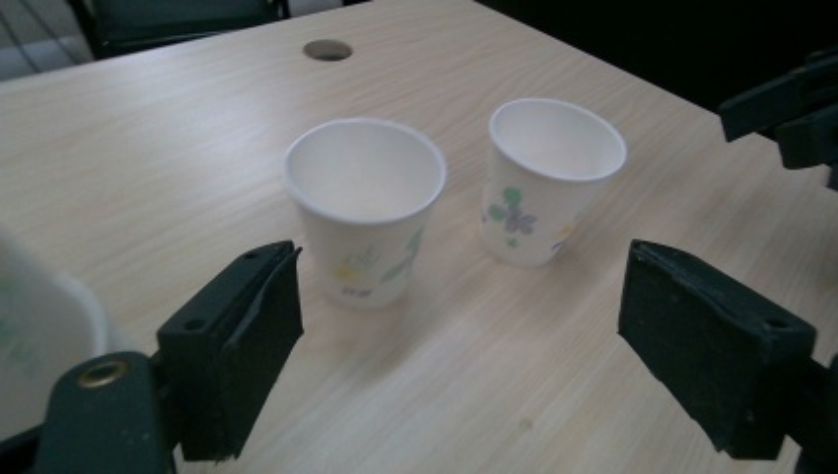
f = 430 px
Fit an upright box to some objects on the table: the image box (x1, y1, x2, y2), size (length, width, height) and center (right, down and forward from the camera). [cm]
- white paper cup: [283, 118, 447, 308]; [7.0, 6.9, 7.7]; [-2.9, -0.8, 22.6] cm

